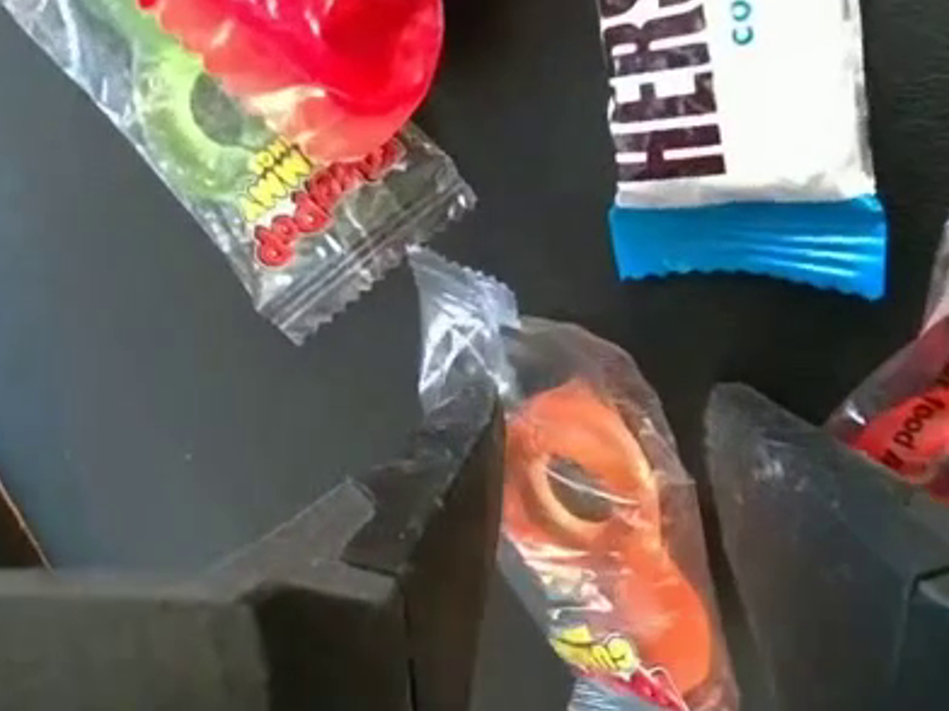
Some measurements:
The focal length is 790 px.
shift to point the gripper at the white-and-blue bar near [725, 49] (cm; positive means right and up) ... (0.9, 5.1)
range to the white-and-blue bar near [725, 49] (cm) ... 8.6
